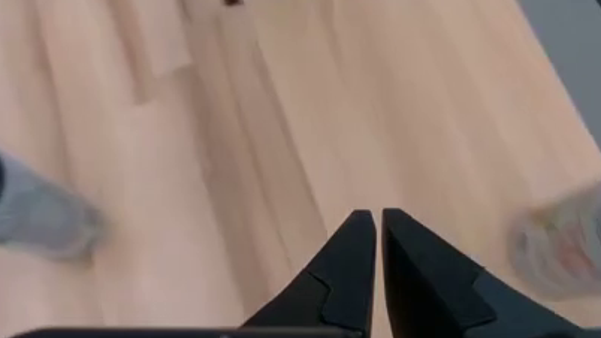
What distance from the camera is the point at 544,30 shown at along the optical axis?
4.827ft

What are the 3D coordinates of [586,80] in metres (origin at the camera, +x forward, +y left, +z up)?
(1.423, -0.886, 0.274)

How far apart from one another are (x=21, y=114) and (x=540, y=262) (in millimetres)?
466

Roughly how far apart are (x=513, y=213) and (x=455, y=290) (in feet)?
0.874

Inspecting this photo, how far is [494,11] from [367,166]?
0.158m

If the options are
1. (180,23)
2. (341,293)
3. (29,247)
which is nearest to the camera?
(341,293)

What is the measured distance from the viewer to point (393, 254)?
89 millimetres

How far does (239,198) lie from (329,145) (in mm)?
164

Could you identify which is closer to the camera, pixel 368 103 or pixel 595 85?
pixel 368 103

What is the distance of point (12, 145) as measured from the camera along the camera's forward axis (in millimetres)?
472

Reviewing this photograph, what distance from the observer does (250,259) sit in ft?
1.455

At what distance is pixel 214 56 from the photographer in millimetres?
500

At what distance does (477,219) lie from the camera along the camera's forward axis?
0.306 m

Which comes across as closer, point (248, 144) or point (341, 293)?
point (341, 293)

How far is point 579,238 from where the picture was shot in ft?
0.713

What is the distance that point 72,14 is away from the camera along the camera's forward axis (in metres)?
0.513

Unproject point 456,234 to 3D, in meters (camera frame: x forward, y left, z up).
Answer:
(0.303, -0.099, -0.041)

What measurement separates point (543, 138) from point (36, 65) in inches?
18.48

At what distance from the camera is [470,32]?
0.343 metres

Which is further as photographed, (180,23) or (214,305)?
(180,23)

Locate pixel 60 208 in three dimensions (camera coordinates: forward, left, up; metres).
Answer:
(0.368, 0.173, -0.028)

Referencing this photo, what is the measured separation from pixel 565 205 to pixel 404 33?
0.169 m

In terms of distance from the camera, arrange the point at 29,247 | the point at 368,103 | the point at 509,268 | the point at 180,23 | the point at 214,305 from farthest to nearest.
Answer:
the point at 180,23
the point at 214,305
the point at 29,247
the point at 368,103
the point at 509,268
